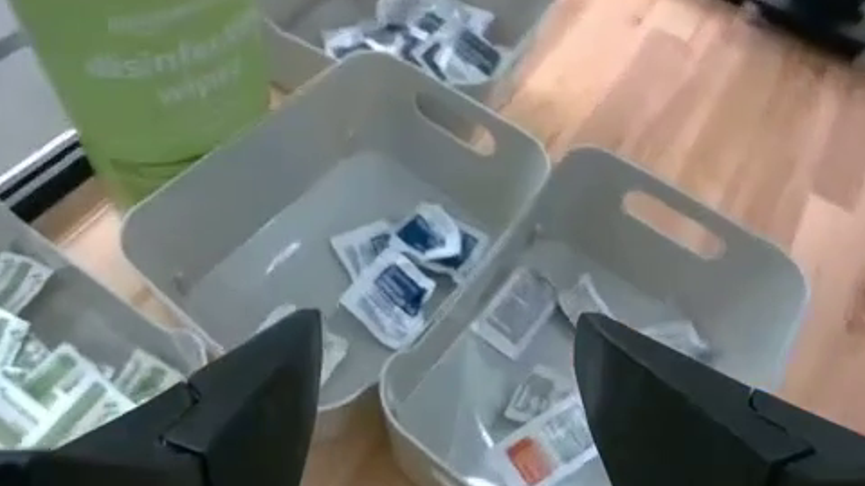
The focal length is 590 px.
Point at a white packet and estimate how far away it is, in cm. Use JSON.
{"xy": [537, 456], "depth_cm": 29.9}
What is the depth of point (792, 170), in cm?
43.9
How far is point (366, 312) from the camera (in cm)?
32.7
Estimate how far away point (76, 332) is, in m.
0.314
